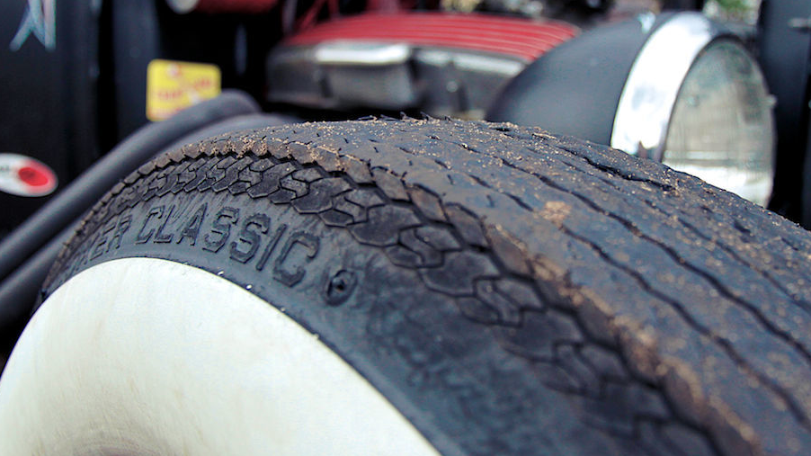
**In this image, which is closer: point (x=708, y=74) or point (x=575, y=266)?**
Point (x=575, y=266) is nearer the lens.

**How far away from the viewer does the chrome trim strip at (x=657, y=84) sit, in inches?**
Maybe 43.1 inches.

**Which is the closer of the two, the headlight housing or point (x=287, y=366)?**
Should be point (x=287, y=366).

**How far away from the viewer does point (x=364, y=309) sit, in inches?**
29.3 inches or so.

